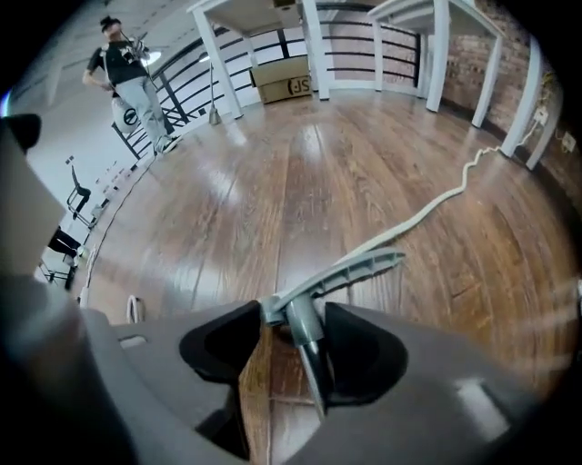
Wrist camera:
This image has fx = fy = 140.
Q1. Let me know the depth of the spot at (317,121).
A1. I'd say 0.348 m.

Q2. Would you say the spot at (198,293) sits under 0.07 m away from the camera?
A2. no

